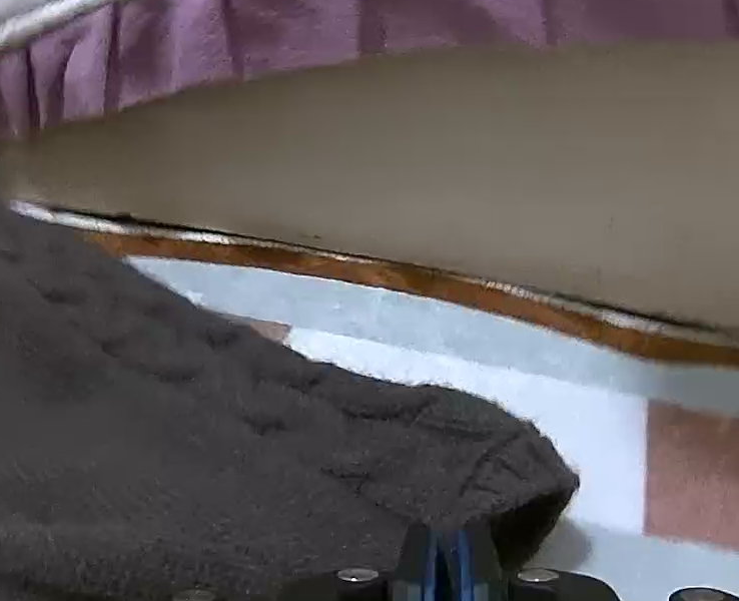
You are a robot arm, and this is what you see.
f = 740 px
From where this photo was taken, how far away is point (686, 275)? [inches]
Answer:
11.0 inches.
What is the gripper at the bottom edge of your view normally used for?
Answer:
It is used for grasping and holding objects.
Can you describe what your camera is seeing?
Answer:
A dark grey, fuzzy fabric item lies on a surface with white, pale grey and brownish-pink patches, next to a plain beige area with gathered purple fabric along the top and gripper parts at the bottom.
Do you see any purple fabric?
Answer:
Yes, along the top.
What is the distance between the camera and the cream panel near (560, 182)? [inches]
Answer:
10.8 inches.
